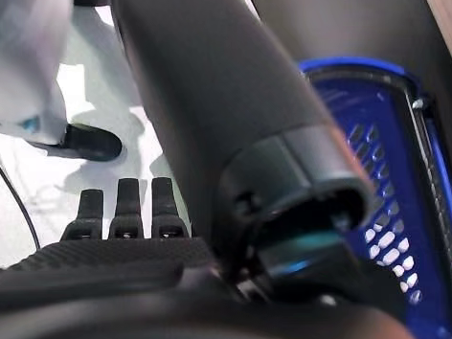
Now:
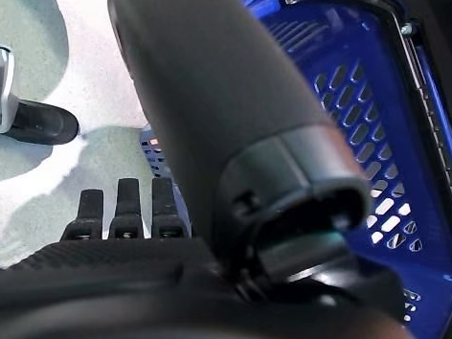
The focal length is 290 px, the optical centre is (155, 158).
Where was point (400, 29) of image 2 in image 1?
[411, 104]
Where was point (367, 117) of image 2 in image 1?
[379, 173]
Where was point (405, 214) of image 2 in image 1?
[409, 266]
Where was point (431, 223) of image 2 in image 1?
[431, 279]
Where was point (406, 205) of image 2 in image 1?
[410, 258]
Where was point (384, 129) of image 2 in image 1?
[393, 187]
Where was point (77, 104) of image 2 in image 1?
[121, 128]
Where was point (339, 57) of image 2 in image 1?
[357, 118]
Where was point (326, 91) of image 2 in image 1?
hidden
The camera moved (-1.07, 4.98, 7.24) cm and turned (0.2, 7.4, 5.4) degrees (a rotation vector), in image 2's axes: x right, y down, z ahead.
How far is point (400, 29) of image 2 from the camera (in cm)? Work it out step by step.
Match in image 1: (411, 104)
Lens distortion: small
Corrected for the turn = (411, 104) rotated by (-0.2, -7.4, -5.4) degrees = (345, 90)
Disparity in y = 90 − 29 = 61 px
Pixels from centre = 90 − 158 = -68 px
Depth = (focal length × move down − pixels from centre × move ahead) / disparity = (290 × 4.98 − (-68) × 7.24) / 61 = (1444.2 − (-492.32)) / 61 = 1936.52 / 61 = 31.7 cm
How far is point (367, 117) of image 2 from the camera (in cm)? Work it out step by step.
Match in image 1: (379, 173)
Lens distortion: small
Corrected for the turn = (379, 173) rotated by (-0.2, -7.4, -5.4) degrees = (325, 155)
Disparity in x = 325 − 367 = -42 px
Pixels from centre = 325 − 155 = 170 px
Depth = (focal length × move right − pixels from centre × move ahead) / disparity = (290 × (-1.07) − 170 × 7.24) / (-42) = (-310.3 − 1230.8) / (-42) = -1541.1 / (-42) = 36.7 cm
